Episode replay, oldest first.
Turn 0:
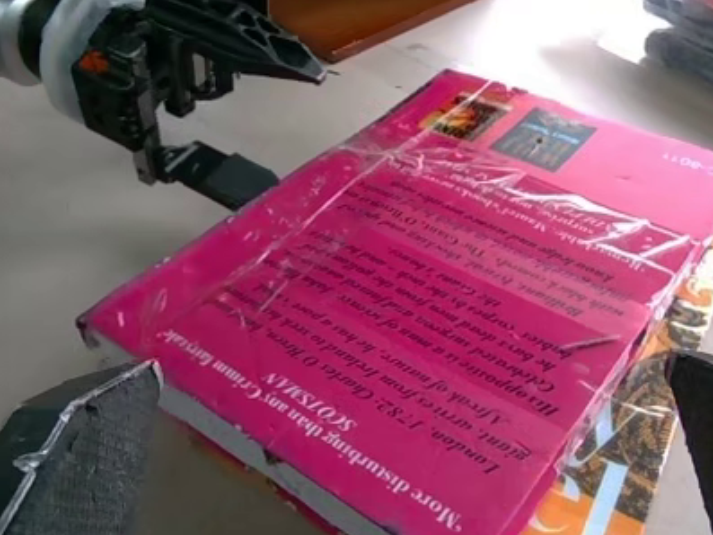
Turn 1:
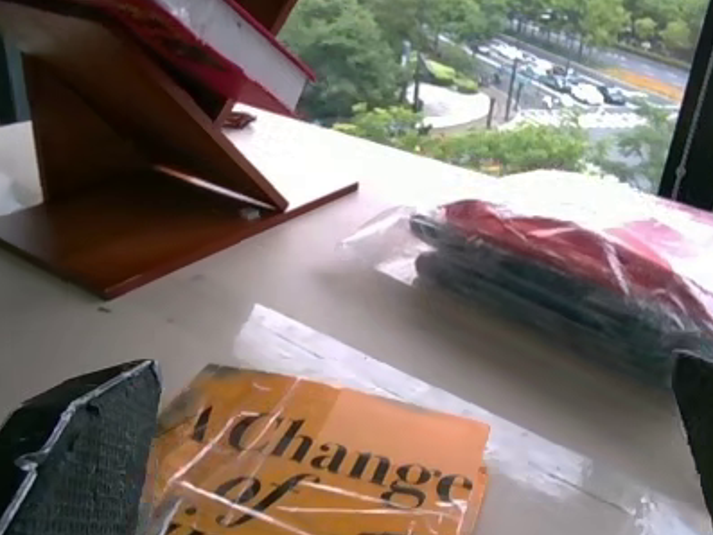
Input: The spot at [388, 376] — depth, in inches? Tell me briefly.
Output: 15.9in from the camera.
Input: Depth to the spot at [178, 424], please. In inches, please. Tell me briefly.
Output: 12.6in or so.
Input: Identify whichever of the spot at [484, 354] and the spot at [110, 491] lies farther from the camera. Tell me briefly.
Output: Looks like the spot at [484, 354].
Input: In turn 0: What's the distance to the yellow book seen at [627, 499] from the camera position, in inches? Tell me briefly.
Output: Roughly 8.6in.
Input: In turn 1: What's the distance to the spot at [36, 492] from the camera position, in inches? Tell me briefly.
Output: Looks like 2.5in.
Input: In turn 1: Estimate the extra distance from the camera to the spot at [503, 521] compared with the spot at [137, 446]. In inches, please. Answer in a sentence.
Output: It's 8.6in farther away.
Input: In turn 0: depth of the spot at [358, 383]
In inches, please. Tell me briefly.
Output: Depth: 8.5in.
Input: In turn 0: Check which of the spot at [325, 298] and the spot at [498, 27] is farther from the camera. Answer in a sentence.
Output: The spot at [498, 27] is the farther one.
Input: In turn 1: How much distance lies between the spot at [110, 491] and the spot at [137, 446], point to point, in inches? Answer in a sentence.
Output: I'd say 0.4in.
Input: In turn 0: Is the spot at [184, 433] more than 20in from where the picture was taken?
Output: No
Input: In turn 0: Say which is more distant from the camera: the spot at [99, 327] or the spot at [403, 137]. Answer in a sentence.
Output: The spot at [403, 137] is deeper.
